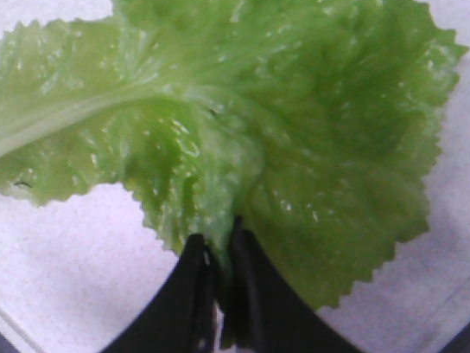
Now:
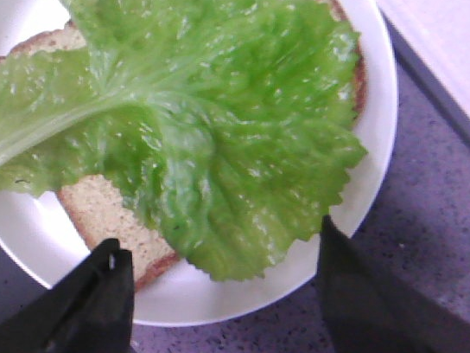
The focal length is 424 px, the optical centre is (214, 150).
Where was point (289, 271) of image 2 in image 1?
out of view
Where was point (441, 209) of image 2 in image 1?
out of view
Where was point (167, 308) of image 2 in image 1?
out of view
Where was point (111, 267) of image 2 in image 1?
on the gripper
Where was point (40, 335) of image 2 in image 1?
on the gripper
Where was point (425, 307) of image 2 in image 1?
on the gripper
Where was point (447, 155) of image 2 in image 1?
out of view
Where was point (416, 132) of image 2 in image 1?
out of view
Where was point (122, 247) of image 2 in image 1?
on the gripper
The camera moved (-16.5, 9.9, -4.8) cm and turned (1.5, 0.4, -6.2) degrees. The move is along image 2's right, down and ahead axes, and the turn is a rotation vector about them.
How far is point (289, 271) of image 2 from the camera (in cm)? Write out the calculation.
In image 1: out of view, so can't triangulate
Estimated depth ≈ 18.3 cm
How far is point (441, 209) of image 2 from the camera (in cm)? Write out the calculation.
In image 1: out of view, so can't triangulate
Estimated depth ≈ 19.7 cm
